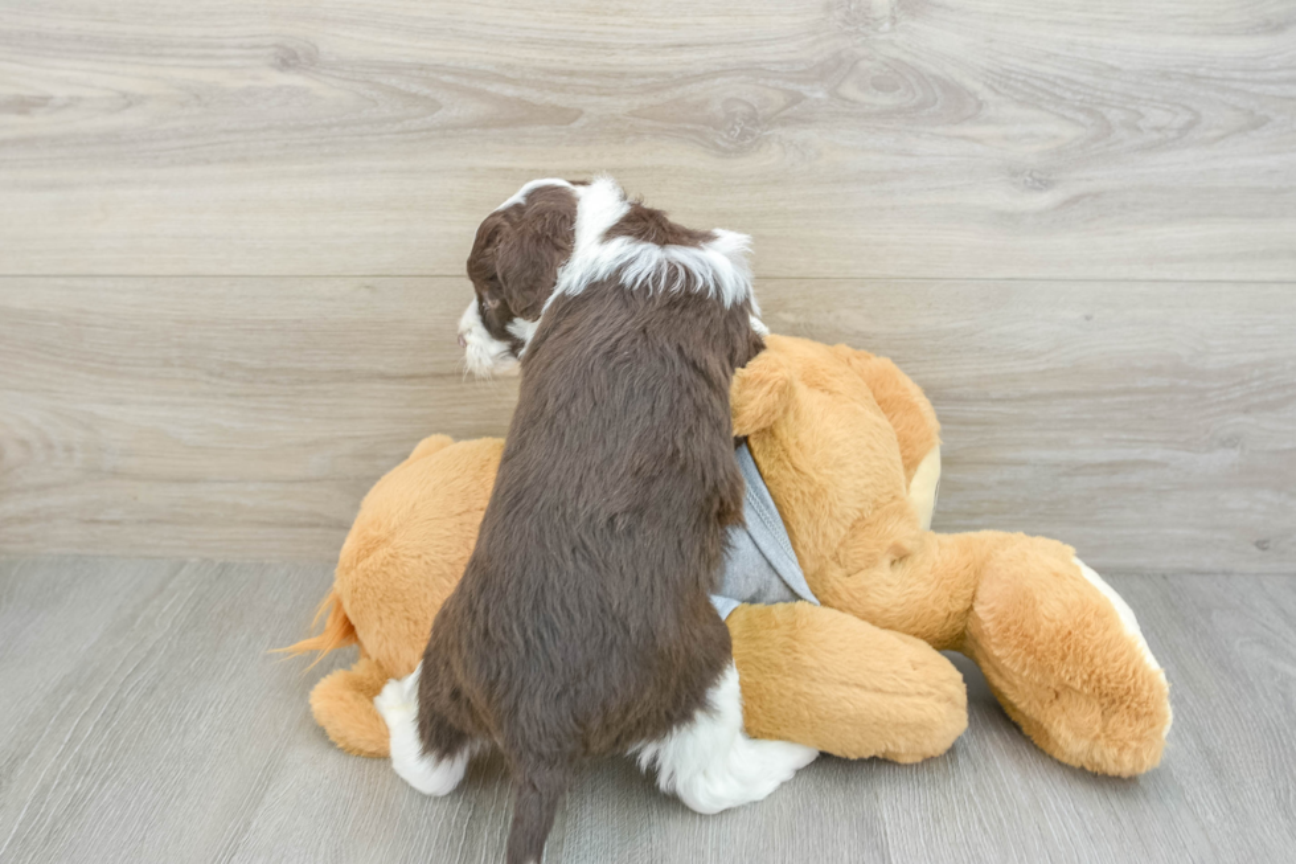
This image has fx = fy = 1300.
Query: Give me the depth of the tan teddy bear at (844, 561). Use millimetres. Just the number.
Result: 790
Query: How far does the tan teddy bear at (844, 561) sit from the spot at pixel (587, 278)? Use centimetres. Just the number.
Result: 23.9
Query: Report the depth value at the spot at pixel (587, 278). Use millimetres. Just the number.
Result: 702
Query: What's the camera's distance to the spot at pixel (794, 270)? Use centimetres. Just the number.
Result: 92.3
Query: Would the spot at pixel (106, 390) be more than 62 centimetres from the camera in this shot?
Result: yes
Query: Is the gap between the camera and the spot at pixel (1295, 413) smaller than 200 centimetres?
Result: yes
